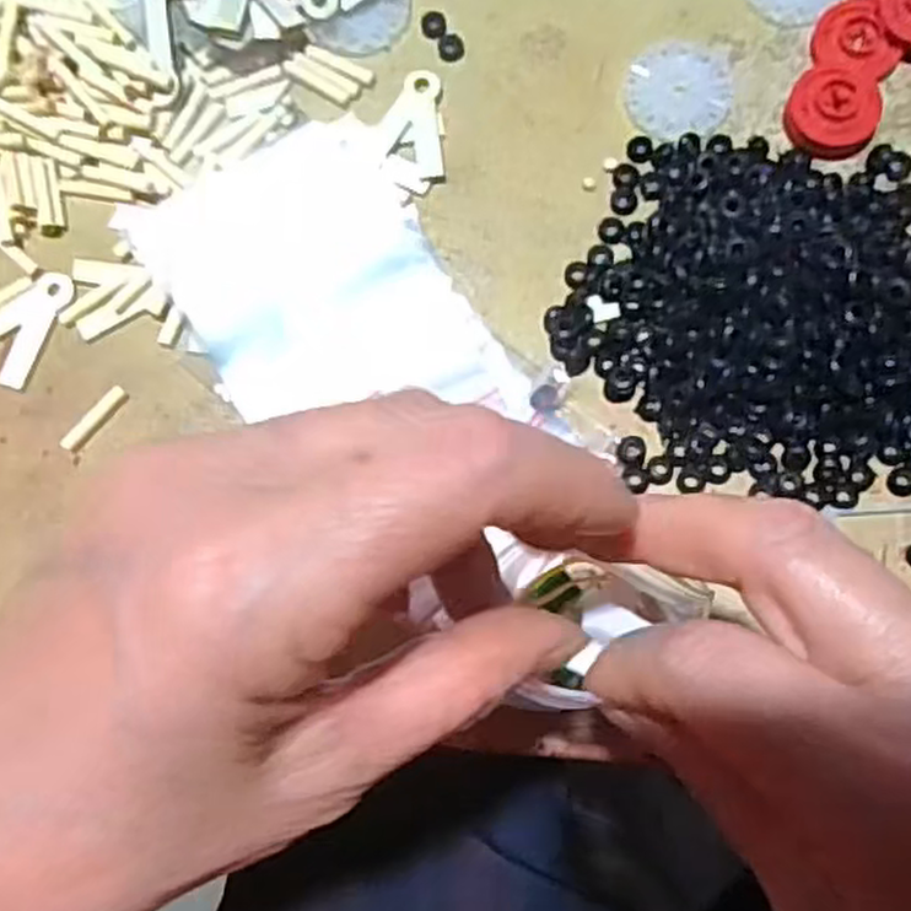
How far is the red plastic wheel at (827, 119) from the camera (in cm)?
33.3
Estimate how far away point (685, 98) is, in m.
0.342
